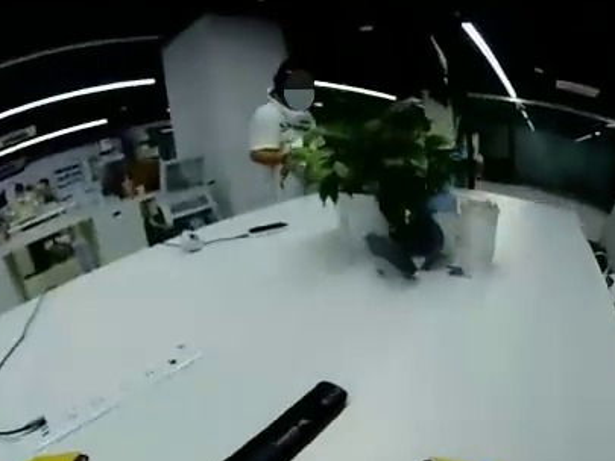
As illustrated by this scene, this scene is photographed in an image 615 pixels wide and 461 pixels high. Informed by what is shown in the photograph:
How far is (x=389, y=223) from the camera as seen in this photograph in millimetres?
659

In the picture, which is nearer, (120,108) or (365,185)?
(365,185)

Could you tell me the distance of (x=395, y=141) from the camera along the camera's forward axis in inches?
24.26

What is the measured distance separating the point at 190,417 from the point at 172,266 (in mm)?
503

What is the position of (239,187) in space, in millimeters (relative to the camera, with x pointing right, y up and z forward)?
(-565, 376, 2669)

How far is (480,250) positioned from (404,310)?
0.263m

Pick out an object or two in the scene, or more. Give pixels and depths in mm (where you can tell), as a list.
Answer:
- clear jar (476, 231)
- power strip (119, 396): 309 mm
- plant (377, 172): 633 mm
- remote (284, 435): 247 mm

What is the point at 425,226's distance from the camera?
2.059 feet

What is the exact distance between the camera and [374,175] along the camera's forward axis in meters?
0.636

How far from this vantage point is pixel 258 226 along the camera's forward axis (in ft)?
3.270

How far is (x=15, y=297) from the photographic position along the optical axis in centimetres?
145.3

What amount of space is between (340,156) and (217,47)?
240.4 cm

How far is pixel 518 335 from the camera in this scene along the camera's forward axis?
1.256 ft

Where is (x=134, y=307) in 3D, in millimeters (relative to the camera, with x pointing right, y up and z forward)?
(-334, -139, 543)

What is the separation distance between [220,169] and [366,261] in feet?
7.609

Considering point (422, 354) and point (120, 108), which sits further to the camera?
point (120, 108)

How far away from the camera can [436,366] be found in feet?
1.140

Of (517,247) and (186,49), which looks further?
(186,49)
